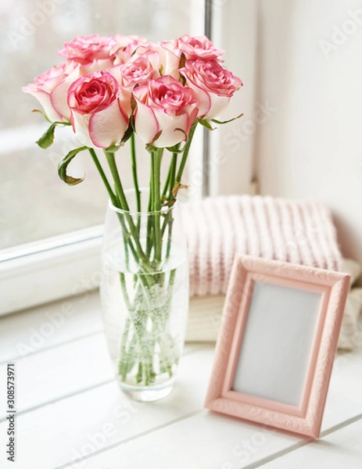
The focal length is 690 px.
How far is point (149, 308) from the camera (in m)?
0.876
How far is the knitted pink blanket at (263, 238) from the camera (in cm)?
106.8
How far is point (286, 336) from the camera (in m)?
0.866
